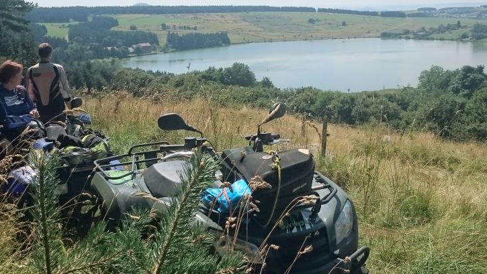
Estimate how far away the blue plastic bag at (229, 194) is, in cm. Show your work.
Edges: (203, 202), (251, 189)
Real size ≈ 28.8 cm
Apparent size = √((251 - 203)² + (202 - 189)²) = 50 px
Focal length ≈ 430 px
Depth = focal length × real size / apparent size = 430 × 28.8 / 50 = 247.7 cm
